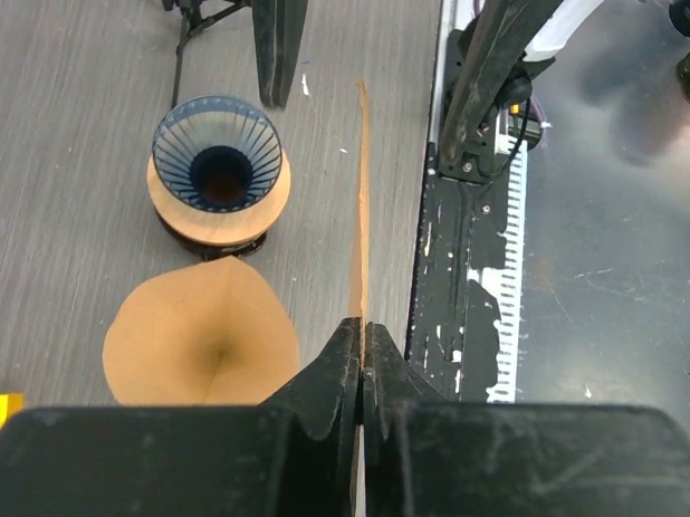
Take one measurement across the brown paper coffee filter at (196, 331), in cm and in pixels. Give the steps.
Real span ~ 10.2 cm
Edges: (106, 334), (293, 329)
Apparent span = sqrt((293 - 106)**2 + (334 - 329)**2) = 187 px
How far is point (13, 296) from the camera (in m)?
0.448
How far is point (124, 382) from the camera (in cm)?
26.3
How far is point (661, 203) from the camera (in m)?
0.637
